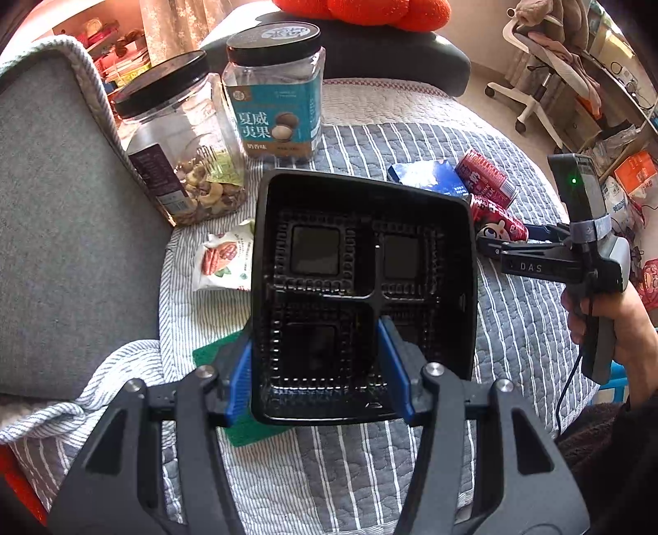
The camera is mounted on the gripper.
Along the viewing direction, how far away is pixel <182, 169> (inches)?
7.7 inches
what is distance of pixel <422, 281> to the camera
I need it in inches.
5.5 inches
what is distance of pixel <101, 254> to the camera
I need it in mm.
129 millimeters
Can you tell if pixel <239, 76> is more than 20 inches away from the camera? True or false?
false
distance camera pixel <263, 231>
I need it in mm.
111 millimeters
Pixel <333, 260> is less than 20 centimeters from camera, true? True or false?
true
